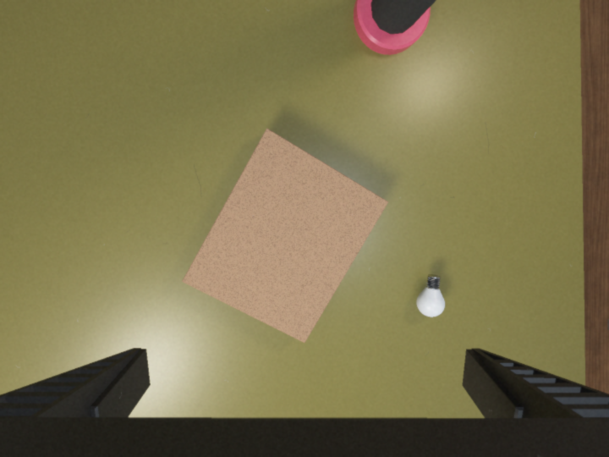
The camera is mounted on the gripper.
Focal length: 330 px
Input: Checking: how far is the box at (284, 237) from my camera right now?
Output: 39.2 centimetres.
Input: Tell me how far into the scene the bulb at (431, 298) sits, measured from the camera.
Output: 43.0 centimetres.
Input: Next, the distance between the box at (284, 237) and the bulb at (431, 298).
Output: 21.1 centimetres.
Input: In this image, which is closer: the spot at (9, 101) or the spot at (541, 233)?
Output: The spot at (9, 101).
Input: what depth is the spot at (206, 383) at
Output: 44.8 centimetres.
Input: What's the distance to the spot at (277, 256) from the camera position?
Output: 39.5 centimetres.
